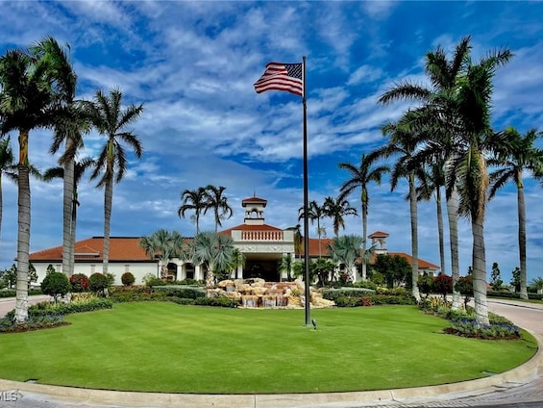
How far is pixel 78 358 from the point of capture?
11319mm

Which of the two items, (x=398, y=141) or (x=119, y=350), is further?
(x=398, y=141)

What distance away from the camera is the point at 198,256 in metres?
41.0

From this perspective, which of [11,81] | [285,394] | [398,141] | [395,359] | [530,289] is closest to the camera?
[285,394]

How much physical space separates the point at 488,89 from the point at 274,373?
1414 cm

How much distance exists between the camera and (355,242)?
5059 centimetres

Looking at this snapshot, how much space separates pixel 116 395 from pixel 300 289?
28.6 metres

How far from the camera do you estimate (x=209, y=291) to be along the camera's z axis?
34460 mm

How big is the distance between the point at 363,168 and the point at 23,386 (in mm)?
40461

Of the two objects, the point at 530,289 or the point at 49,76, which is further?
the point at 530,289

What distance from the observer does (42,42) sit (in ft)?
65.7

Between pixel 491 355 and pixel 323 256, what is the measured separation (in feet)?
153

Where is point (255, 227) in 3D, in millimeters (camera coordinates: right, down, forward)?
(-1874, 2694, 49465)

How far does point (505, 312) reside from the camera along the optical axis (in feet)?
92.2

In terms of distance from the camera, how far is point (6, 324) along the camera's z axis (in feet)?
55.1

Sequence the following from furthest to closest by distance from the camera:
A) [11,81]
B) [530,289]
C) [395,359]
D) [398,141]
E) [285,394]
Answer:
[530,289] → [398,141] → [11,81] → [395,359] → [285,394]

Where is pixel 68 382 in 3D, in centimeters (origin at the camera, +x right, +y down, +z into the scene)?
(-427, 375, 902)

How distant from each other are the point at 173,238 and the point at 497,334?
134 feet

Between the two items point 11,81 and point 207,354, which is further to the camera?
point 11,81

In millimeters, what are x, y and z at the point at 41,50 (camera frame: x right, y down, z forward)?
(-10414, -6946, 19384)

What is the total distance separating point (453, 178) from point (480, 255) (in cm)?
422

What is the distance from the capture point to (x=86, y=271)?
5320 centimetres

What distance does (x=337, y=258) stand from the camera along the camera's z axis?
50439mm
